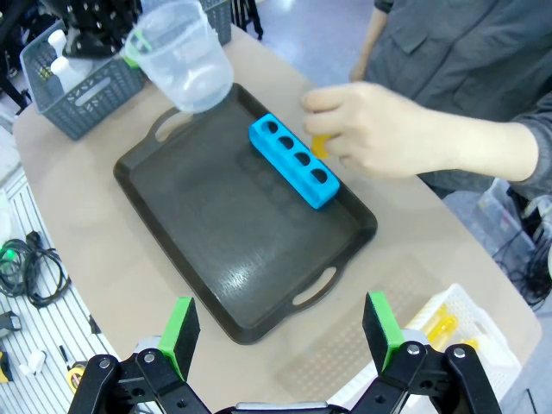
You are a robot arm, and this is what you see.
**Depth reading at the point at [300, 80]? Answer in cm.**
Roughly 60 cm.

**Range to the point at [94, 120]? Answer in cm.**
Roughly 56 cm.

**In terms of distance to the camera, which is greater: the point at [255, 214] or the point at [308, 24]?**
The point at [308, 24].

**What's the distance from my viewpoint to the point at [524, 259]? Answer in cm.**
Roughly 133 cm.

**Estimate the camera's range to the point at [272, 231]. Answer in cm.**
Roughly 49 cm.

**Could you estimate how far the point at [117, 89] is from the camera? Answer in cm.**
Roughly 54 cm.

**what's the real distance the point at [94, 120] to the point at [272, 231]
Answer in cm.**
Roughly 44 cm.

